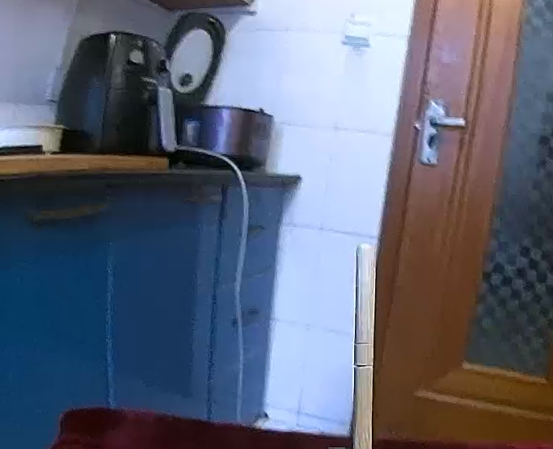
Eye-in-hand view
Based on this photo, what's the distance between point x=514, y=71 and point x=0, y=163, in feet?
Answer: 4.0 feet
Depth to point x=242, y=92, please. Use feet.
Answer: 5.0 feet
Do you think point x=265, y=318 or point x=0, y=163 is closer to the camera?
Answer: Point x=0, y=163
